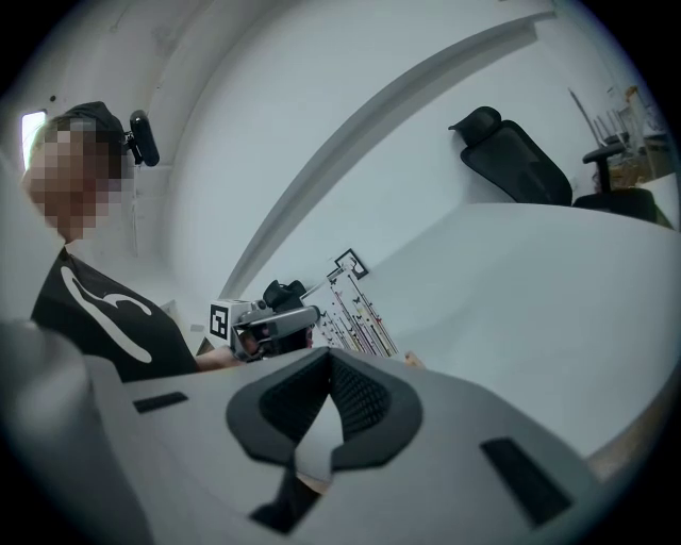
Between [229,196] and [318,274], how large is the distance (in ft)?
3.005

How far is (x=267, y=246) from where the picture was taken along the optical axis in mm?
1249

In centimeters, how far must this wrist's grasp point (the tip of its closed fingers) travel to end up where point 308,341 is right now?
18.1

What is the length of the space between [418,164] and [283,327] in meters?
0.981

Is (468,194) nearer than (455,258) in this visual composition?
No

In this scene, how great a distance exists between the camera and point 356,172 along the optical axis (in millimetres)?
851

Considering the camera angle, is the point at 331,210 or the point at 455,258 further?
the point at 331,210

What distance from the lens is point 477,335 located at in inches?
7.22

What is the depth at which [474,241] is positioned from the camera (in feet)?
1.230

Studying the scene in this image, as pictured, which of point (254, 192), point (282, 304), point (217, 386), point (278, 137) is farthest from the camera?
point (282, 304)

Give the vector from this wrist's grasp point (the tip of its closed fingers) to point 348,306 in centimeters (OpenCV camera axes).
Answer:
(2.5, -0.3, 11.5)

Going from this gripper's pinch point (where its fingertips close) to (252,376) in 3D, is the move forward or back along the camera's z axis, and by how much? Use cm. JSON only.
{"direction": "back", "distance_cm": 3.6}

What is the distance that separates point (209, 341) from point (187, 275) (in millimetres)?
1353

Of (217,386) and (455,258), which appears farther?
(455,258)

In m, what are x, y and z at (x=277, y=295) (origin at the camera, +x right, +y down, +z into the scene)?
(-0.447, 0.192, 1.179)

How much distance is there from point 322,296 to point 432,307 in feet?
0.836

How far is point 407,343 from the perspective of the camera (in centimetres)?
29.2

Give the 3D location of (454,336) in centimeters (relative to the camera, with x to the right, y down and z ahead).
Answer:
(19.3, 10.8, 21.6)

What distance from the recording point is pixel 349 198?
0.920 m

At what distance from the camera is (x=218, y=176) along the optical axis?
3.300 feet

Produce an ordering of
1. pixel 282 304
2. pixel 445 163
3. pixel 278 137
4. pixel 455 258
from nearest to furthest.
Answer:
pixel 455 258 < pixel 445 163 < pixel 278 137 < pixel 282 304

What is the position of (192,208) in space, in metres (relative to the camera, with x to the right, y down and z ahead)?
(-1.450, -0.628, 1.241)

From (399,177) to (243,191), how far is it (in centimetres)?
102.4

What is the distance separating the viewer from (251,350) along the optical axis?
231 mm

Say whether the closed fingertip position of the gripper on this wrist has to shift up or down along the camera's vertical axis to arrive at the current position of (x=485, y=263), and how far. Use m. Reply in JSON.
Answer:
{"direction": "up", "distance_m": 0.068}

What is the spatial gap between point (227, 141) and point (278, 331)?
1.453 m

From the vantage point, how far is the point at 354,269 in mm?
1049
